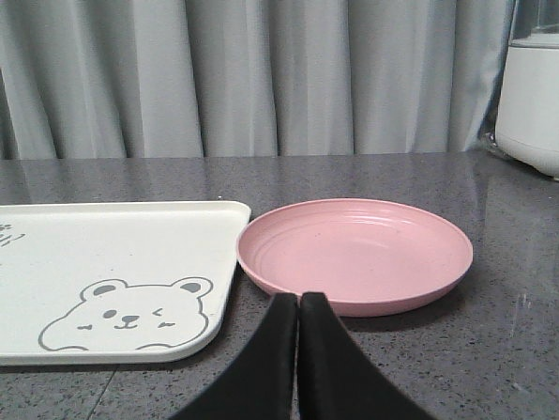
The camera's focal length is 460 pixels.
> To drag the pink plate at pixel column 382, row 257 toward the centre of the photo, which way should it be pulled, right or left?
left
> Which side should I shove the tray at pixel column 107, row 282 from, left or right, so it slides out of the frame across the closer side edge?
right
